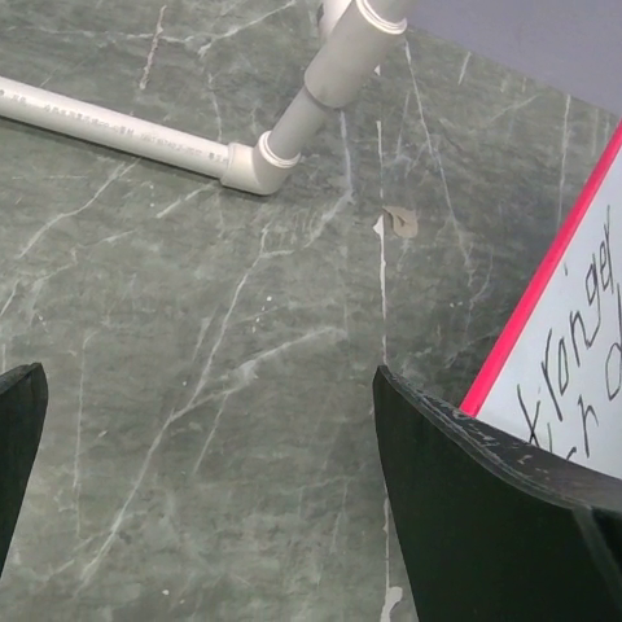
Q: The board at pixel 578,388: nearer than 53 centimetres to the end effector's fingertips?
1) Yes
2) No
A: 1
